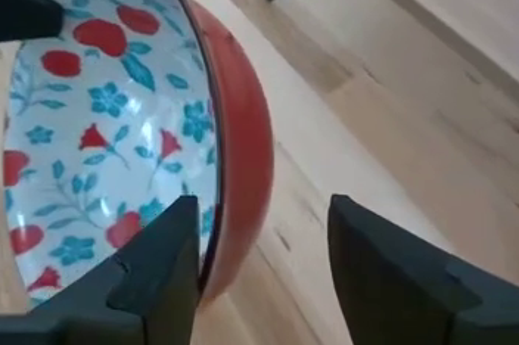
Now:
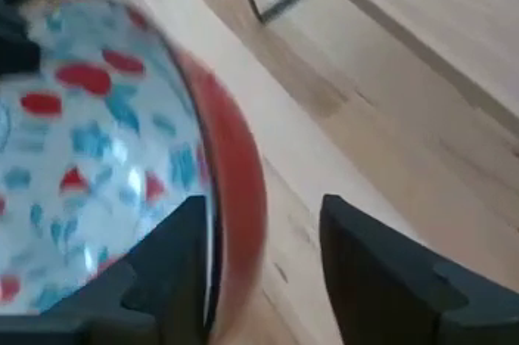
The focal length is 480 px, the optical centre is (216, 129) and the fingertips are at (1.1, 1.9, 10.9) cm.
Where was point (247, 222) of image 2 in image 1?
[252, 180]
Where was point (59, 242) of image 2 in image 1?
[80, 197]
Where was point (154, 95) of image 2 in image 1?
[167, 51]
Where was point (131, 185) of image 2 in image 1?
[147, 139]
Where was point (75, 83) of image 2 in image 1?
[92, 41]
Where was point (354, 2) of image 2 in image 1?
out of view
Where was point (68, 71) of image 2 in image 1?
[85, 29]
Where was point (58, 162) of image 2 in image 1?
[78, 119]
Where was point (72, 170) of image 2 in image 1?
[92, 126]
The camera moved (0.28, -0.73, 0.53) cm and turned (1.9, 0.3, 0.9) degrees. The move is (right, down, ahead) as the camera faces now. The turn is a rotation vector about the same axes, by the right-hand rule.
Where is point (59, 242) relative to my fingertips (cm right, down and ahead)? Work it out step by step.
In image 1: (80, 197)
Lens distortion: small
Corrected for the turn = (80, 197) rotated by (-1.9, -0.3, -0.9) degrees = (78, 216)
Parallax in y = 216 − 242 = -26 px
Pixels from centre = 216 − 129 = 87 px
Depth = (focal length × move down − pixels from centre × move ahead) / parallax = (480 × (-0.73) − 87 × 0.53) / (-26) = (-350.4 − 46.11) / (-26) = -396.51 / (-26) = 15.3 cm
Right of the camera = (x − centre x) × depth / focal length = (59 − 216) × 15.3 / 480 = -5.0 cm
Down from the camera = (y − centre y) × depth / focal length = (242 − 129) × 15.3 / 480 = 3.6 cm
From the fingertips = (right, down, depth) − fingertips = (-5.0, 3.6, 15.3) − (1.1, 1.9, 10.9) = (-6.1, 1.7, 4.4) cm
Between the fingers? no
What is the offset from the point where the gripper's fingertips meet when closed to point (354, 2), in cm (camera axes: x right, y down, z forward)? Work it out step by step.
In image 1: out of view, so can't triangulate
Depth ≈ 21.4 cm
Right of the camera = (x − centre x) × depth / focal length = (354 − 216) × 21.4 / 480 = 6.2 cm
Down from the camera = (y − centre y) × depth / focal length = (2 − 129) × 21.4 / 480 = -5.7 cm
From the fingertips = (right, down, depth) − fingertips = (6.2, -5.7, 21.4) − (1.1, 1.9, 10.9) = (5.1, -7.6, 10.5) cm
Between the fingers? no
